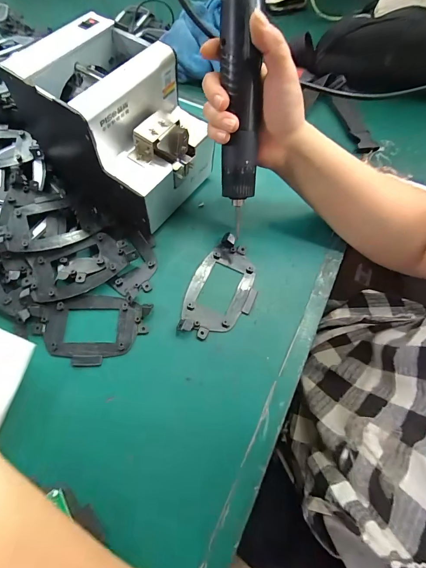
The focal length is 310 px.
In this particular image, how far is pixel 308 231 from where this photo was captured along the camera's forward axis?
1.277 ft

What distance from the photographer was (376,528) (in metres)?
0.250

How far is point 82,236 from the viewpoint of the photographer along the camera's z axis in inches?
13.44

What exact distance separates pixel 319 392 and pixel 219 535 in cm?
19.5

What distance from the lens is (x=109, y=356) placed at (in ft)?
1.018

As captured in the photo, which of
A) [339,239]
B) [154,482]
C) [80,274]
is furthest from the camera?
[339,239]

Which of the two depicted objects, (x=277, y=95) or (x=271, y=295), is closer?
(x=277, y=95)

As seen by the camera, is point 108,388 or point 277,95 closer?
point 277,95

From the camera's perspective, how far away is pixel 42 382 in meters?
0.294

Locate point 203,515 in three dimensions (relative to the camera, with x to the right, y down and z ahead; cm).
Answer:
(-0.9, 18.3, 27.2)

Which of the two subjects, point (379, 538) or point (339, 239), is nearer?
point (379, 538)

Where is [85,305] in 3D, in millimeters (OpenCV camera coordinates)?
(-137, 22, 325)

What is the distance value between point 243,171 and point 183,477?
27.7cm

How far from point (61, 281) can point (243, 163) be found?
224mm

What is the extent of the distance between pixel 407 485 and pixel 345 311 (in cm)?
30.3

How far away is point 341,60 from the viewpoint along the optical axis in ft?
1.532

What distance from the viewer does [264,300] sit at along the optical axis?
345mm

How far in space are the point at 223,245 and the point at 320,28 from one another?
1.919 feet

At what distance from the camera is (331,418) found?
0.375 m

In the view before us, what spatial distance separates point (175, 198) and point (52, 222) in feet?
0.490

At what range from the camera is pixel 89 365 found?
30.6cm

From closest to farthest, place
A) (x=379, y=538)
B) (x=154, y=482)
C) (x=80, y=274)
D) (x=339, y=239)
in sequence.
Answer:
(x=379, y=538) < (x=154, y=482) < (x=80, y=274) < (x=339, y=239)

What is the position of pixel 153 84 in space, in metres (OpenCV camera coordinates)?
(-0.060, -0.202, 0.288)
